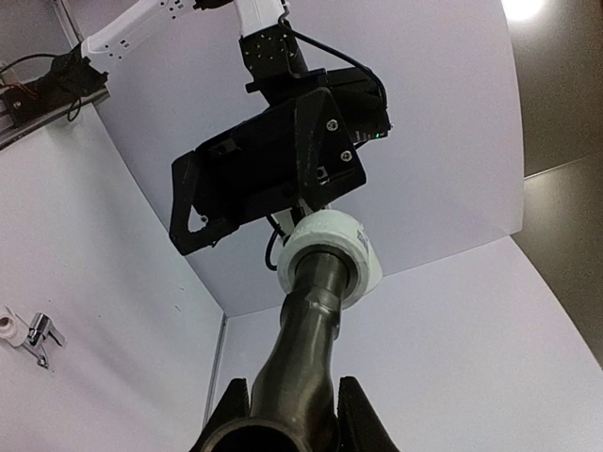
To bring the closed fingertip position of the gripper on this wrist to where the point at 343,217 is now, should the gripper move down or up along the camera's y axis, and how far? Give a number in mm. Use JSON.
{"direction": "up", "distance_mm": 55}

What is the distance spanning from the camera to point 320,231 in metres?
0.12

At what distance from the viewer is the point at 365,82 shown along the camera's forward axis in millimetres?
265

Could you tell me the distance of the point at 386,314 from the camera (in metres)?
0.81

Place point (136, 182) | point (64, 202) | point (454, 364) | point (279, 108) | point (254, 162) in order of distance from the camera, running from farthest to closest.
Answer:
point (136, 182), point (454, 364), point (64, 202), point (254, 162), point (279, 108)

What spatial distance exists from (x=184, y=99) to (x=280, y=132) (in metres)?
0.55

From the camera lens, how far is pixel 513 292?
694mm

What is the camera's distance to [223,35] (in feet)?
1.89

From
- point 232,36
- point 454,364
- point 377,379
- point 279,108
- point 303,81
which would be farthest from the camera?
point 377,379

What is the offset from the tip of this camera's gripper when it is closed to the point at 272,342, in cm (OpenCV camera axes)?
(-6.3, 27.1, 77.3)

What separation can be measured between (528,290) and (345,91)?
749 millimetres

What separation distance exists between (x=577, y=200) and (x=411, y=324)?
2.631ft

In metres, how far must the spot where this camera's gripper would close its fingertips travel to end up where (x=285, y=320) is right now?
0.02

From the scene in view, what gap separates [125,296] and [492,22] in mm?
981

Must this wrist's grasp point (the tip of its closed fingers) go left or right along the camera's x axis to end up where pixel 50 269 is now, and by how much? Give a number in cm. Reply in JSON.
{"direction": "left", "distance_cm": 39.4}

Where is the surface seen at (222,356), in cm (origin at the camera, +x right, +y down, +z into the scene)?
(-20.6, 37.3, 87.0)

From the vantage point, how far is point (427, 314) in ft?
2.51

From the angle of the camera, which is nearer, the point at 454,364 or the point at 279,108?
the point at 279,108

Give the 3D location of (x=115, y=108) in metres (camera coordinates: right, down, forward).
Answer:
(-0.417, -0.275, 0.645)

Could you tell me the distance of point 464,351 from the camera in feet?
2.08

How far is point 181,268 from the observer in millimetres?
822

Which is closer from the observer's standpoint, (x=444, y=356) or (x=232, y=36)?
(x=232, y=36)

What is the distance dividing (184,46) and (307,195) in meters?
0.62

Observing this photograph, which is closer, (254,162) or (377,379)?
(254,162)

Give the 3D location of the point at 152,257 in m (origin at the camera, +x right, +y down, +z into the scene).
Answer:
(-0.333, 0.072, 0.709)

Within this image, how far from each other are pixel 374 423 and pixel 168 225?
826mm

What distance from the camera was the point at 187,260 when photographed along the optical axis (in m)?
0.87
